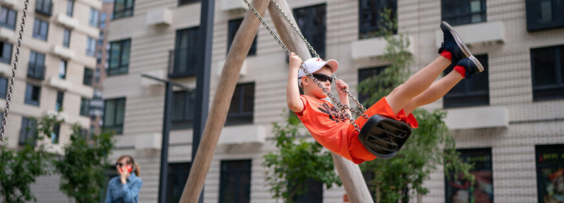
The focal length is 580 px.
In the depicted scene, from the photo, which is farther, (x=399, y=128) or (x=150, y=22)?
(x=150, y=22)

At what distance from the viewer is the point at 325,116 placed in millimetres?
4345

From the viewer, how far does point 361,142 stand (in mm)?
3875

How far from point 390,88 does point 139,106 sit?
12.4 meters

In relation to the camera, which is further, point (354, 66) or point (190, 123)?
point (190, 123)

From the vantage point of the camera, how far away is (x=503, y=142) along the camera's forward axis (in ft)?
52.0

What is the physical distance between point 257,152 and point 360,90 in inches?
215

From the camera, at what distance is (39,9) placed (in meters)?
37.5

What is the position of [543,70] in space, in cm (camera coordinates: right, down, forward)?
(717, -85, 1581)

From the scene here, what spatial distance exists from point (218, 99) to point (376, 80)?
27.4 ft

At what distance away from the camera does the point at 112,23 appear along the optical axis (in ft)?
83.7

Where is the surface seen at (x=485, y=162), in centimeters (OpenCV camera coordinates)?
(570, 169, 1610)

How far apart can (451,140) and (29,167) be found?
42.5ft

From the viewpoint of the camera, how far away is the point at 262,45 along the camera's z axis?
821 inches

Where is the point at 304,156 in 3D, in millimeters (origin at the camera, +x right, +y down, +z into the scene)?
(467, 1133, 12025)

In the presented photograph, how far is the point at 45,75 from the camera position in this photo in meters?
38.3

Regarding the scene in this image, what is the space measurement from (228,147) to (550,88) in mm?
10601

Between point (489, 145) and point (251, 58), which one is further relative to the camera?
point (251, 58)

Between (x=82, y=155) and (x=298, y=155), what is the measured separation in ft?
32.9

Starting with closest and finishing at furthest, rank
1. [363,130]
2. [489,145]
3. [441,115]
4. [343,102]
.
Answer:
[363,130]
[343,102]
[441,115]
[489,145]

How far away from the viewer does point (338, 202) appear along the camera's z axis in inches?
700

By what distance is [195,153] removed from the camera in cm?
775

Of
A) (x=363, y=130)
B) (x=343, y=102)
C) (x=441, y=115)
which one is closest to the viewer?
(x=363, y=130)
